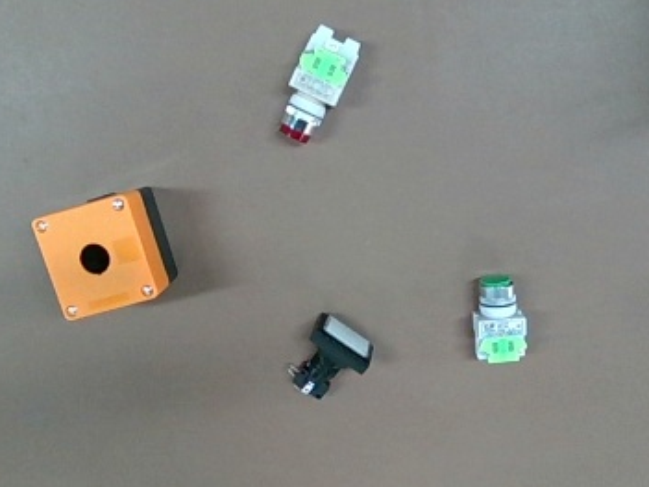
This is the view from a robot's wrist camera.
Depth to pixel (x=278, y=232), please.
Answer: That's 560 millimeters.
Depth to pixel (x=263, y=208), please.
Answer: That's 557 millimeters.
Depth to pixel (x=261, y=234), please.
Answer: That's 561 millimeters.
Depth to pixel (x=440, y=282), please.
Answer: That's 562 millimeters.
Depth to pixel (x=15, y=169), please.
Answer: That's 559 millimeters.
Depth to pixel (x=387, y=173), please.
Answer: That's 548 millimeters.
